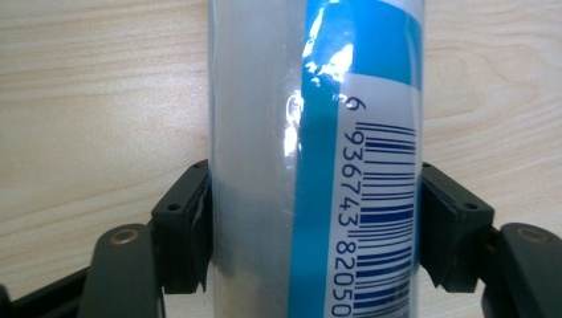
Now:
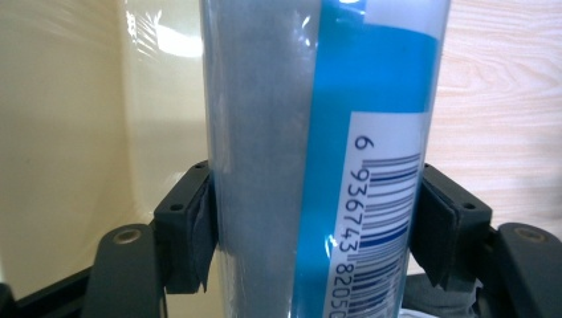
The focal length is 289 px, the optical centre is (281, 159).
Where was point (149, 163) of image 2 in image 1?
out of view
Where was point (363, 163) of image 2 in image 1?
moved
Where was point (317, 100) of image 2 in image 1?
moved
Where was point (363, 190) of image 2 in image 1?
moved
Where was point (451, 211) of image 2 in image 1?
on the gripper
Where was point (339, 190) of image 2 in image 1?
moved
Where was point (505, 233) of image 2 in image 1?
on the gripper
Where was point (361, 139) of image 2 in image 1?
moved
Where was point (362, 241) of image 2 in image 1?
moved
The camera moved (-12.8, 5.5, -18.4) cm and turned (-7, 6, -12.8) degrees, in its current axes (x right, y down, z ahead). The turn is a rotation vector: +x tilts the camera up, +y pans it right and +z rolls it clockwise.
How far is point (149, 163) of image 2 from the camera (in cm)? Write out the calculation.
Match in image 1: out of view, so can't triangulate
Depth by eye: about 26.1 cm
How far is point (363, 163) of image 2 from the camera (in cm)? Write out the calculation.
Match in image 1: it moved, so can't triangulate
Depth by eye: about 6.1 cm
